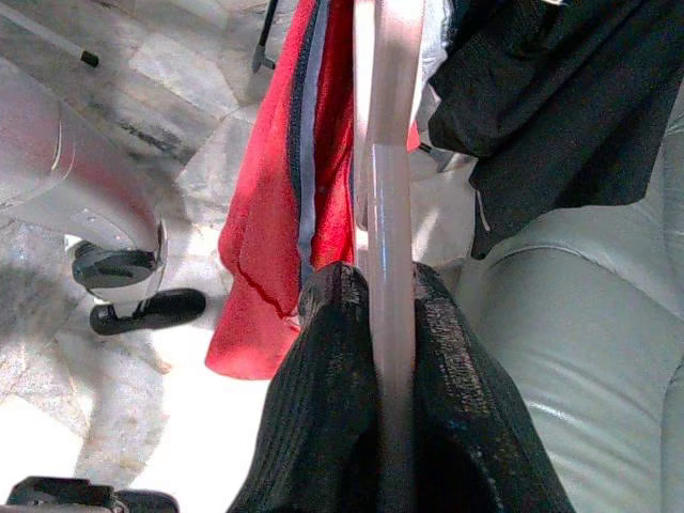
Estimate the distance that separates the surface at (322,222) and the surface at (544,307). Just about 40.5 cm.
What's farther from the viewpoint: the surface at (670,235) or the surface at (322,222)? The surface at (670,235) lies farther out.
Of the surface at (226,439) and the surface at (619,375), which has the smaller depth? Should be the surface at (619,375).
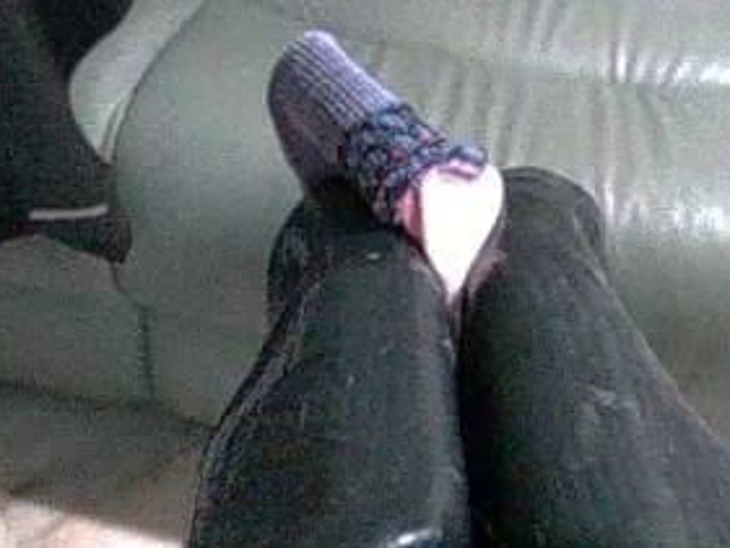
Estimate the distance that separates the surface at (14,523) and the surface at (198,138). Just about 43.5 cm.
What's farther from the viewpoint: the surface at (55,494) or the surface at (201,27)? The surface at (55,494) lies farther out.
Of the surface at (14,523) and the surface at (229,84), which has the smaller depth? Should be the surface at (229,84).
